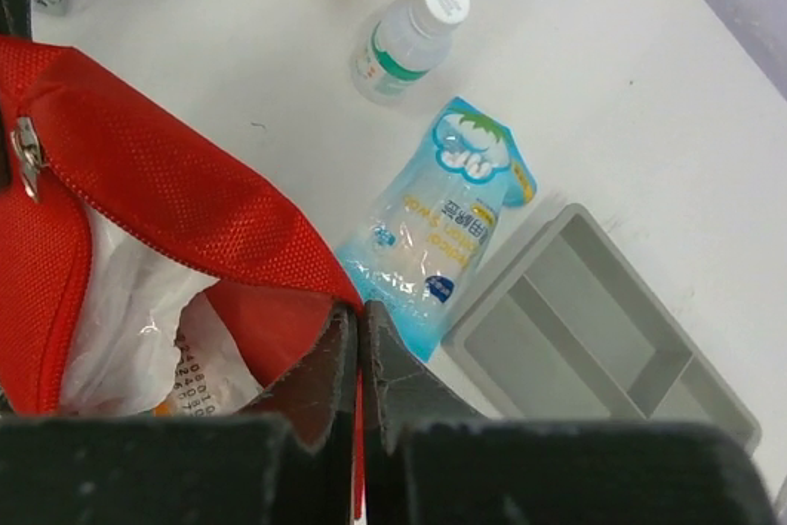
The red first-aid pouch is the destination. Which way should the white bottle be pushed: left or right? Answer in JSON.
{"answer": "left"}
Is the straight-line separation between the grey tray at x=568, y=340 and the gripper's fingertips more than 50 cm? Answer in JSON.
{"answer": false}
Answer farther or closer: relative to the camera, which way must the grey tray at x=568, y=340 move to reach the red first-aid pouch? Answer in JSON.
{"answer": "closer"}
Take the grey tray at x=568, y=340 as the reference point: in the frame, is the white bottle up or down from it? Answer in JSON.
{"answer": "up"}
